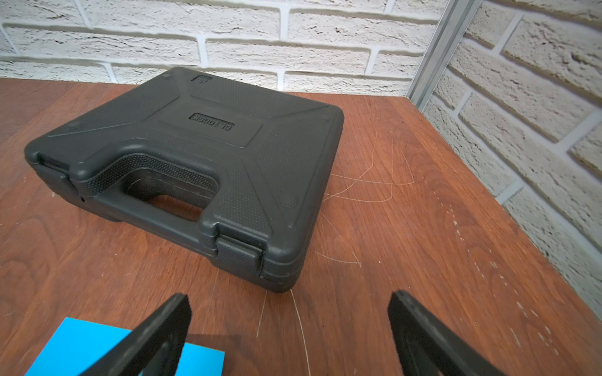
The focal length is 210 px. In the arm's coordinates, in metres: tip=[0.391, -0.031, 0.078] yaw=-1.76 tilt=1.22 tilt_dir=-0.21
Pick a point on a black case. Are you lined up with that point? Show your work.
Black case: at (229, 145)
Where the gripper would land if lowered vertically: (284, 338)
Gap right in the image ≈ -0.053 m
Gap up in the image ≈ 0.114 m
Image right, in the arm's axes = (cos(yaw), sin(yaw)) = (cos(-1.76), sin(-1.76)) = (-0.188, -0.982)
Image up, in the arm's axes = (-sin(yaw), cos(yaw)) = (0.982, -0.188)
Move = gap right × image right + gap up × image up = -0.053 × (-0.188, -0.982) + 0.114 × (0.982, -0.188) = (0.122, 0.031) m
Goal = tip + move = (0.391, -0.031) + (0.122, 0.031) = (0.513, 0.000) m
Distance to move = √(0.122² + 0.031²) = 0.126 m
Lined up (within 0.02 m)? 0.126 ≥ 0.02, so no
